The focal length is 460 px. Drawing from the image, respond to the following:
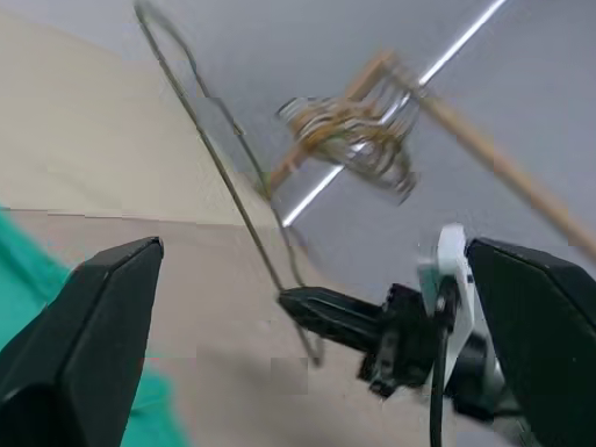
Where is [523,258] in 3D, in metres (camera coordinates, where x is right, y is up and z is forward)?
(0.042, -0.007, 0.088)

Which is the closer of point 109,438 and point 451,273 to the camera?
point 109,438

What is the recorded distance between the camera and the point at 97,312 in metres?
0.068

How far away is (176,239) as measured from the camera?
47.0 centimetres

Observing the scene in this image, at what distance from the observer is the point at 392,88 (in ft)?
2.632

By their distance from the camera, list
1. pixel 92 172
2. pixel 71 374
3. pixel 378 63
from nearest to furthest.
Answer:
pixel 71 374, pixel 92 172, pixel 378 63

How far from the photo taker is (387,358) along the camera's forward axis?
30.4 centimetres

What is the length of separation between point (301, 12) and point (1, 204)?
765 millimetres

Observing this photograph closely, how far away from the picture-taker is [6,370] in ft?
0.191

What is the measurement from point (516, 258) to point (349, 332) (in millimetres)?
246

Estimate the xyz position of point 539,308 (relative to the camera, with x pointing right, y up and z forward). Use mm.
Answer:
(42, -15, 81)

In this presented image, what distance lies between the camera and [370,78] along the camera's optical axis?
2.674 feet

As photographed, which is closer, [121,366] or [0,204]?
[121,366]

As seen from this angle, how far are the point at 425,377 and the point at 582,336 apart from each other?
246 mm

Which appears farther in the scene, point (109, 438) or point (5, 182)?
point (5, 182)

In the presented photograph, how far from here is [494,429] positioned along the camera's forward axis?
0.317m

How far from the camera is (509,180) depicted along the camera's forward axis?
2.760 ft

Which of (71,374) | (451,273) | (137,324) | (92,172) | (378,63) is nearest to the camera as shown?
(71,374)

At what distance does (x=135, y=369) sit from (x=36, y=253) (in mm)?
237

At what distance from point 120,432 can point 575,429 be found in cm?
7.3

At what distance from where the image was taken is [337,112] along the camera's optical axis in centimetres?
72.9

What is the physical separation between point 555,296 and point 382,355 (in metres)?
0.242

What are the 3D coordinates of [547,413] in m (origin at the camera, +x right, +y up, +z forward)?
(0.041, -0.032, 0.077)
